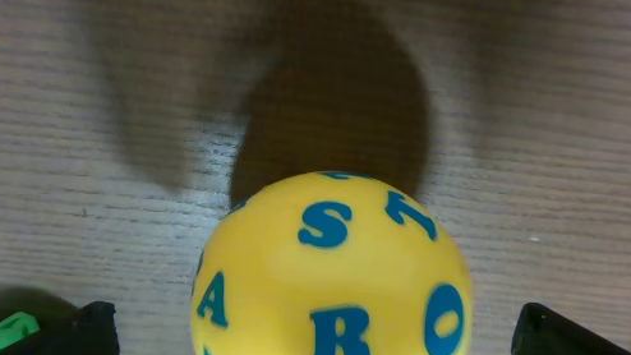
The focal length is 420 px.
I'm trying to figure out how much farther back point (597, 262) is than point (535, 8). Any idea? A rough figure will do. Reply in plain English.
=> Point (597, 262) is farther by 4 cm.
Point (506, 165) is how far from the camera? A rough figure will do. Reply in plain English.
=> It's about 13 cm away.
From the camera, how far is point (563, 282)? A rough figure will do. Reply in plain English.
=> I'd estimate 15 cm.
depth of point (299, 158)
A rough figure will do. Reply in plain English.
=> Depth: 12 cm.
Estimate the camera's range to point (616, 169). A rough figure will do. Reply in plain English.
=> It's 13 cm away.
